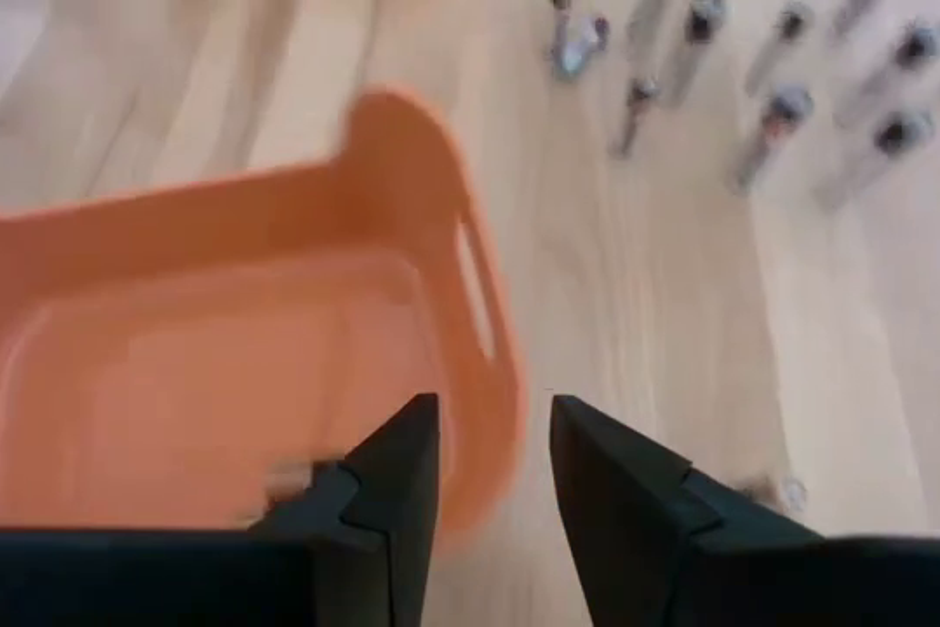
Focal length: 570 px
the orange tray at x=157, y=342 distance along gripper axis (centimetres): 11.2
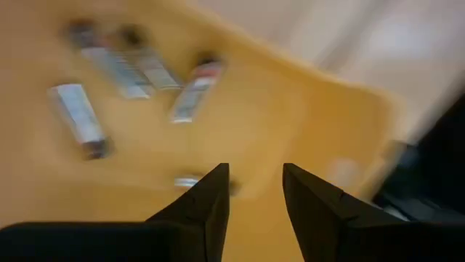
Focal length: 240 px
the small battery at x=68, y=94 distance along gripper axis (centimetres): 4.3
